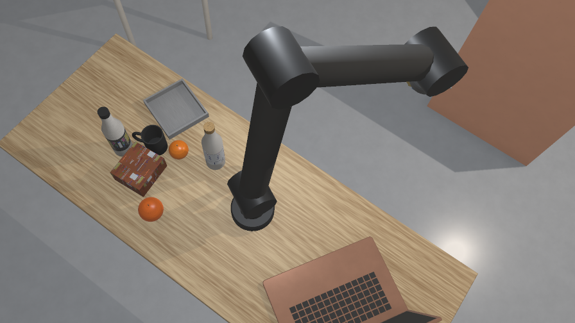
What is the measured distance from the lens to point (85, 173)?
156.4cm

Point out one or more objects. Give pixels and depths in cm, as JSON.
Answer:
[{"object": "mug", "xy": [152, 137], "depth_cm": 161.1}, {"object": "laptop", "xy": [341, 290], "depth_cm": 144.7}, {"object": "bottle", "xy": [212, 147], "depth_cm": 145.4}, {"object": "box", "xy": [138, 168], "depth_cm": 151.5}]

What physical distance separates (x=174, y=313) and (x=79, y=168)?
0.823 m

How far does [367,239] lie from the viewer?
59.50 inches

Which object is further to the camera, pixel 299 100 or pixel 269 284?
pixel 269 284

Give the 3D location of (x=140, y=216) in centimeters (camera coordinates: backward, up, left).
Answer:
(-147.4, -15.7, 41.9)

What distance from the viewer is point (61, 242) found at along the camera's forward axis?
2202mm

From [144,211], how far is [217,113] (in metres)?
0.404

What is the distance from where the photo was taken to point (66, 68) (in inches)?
100.41

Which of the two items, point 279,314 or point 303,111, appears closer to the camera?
point 279,314

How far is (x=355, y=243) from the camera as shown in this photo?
1505mm

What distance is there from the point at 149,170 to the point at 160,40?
1326 millimetres

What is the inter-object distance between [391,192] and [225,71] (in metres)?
1.013

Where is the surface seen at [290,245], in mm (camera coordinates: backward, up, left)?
(-1505, -246, -8)

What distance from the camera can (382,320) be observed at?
142.0 cm

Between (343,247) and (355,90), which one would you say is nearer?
(343,247)

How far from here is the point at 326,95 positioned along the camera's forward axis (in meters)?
2.559

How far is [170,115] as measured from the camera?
1.656 metres
